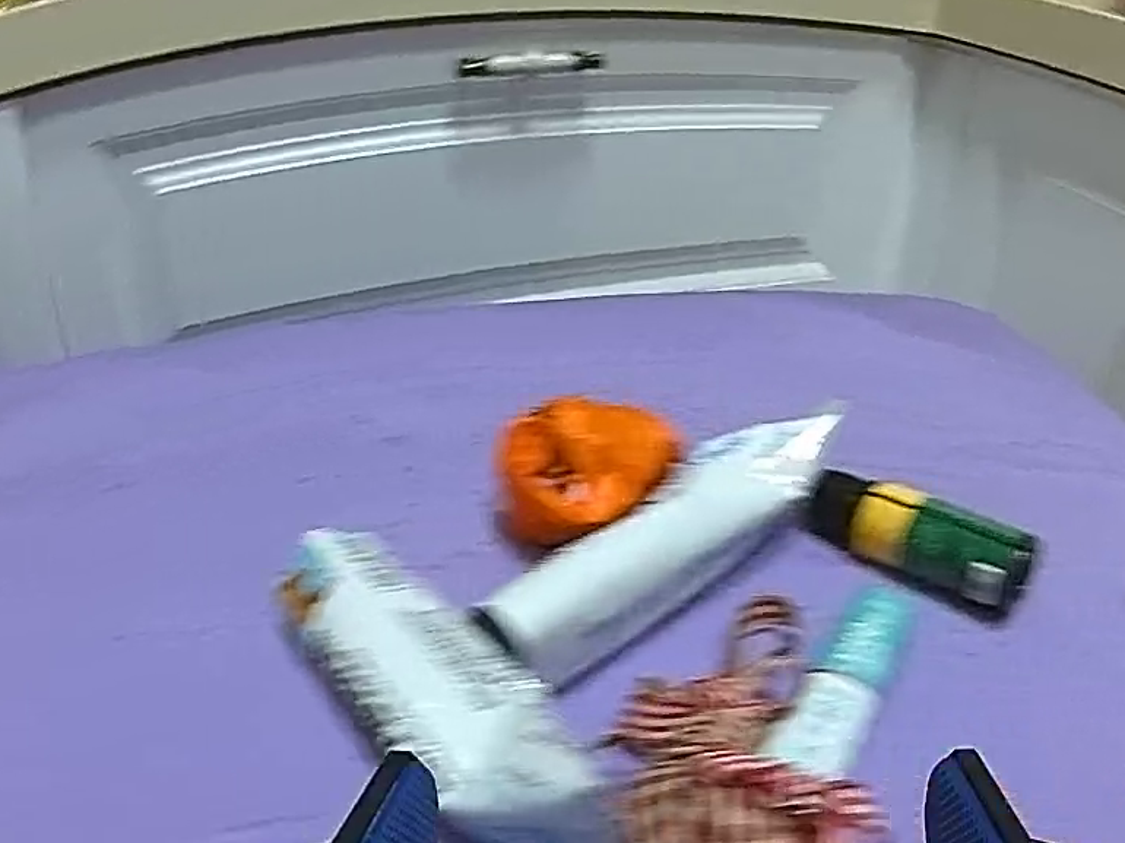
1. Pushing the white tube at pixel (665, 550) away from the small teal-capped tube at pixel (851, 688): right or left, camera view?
left
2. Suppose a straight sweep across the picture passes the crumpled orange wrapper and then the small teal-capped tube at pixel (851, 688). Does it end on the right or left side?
right
